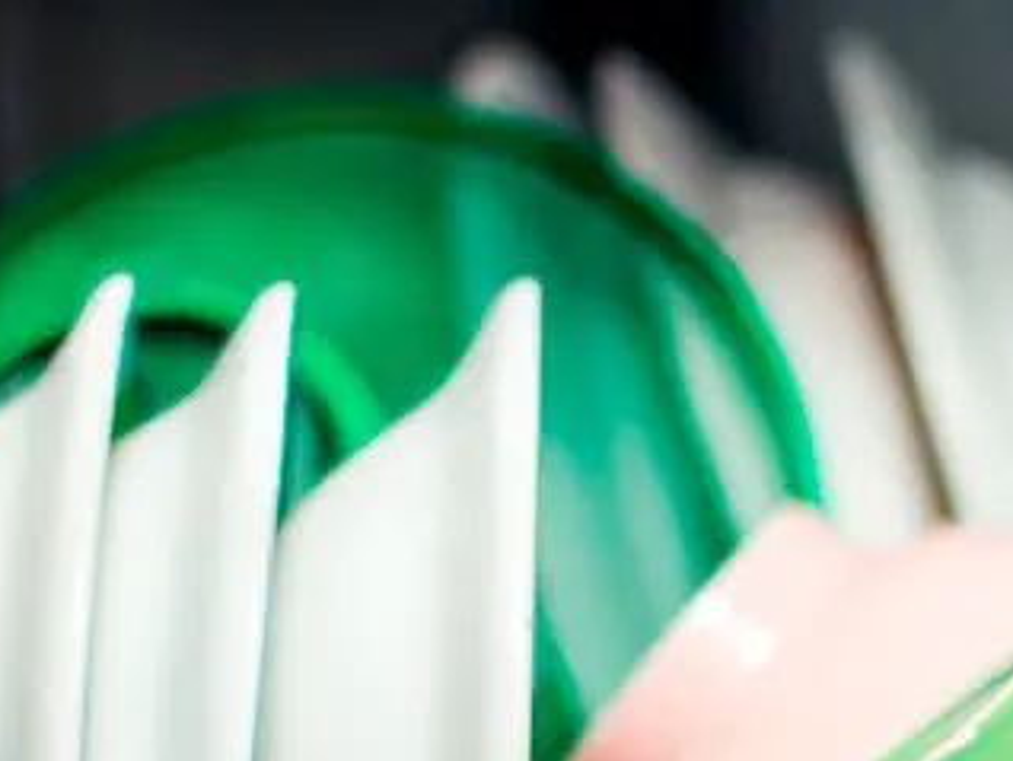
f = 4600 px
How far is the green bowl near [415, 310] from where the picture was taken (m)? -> Looks like 1.106 m.
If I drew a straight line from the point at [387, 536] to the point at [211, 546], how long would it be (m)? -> About 0.034 m apart.
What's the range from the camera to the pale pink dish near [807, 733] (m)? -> Estimated at 0.929 m.
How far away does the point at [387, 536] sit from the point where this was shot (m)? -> The depth is 0.866 m.
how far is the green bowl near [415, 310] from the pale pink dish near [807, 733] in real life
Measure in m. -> Roughly 0.224 m in a straight line.
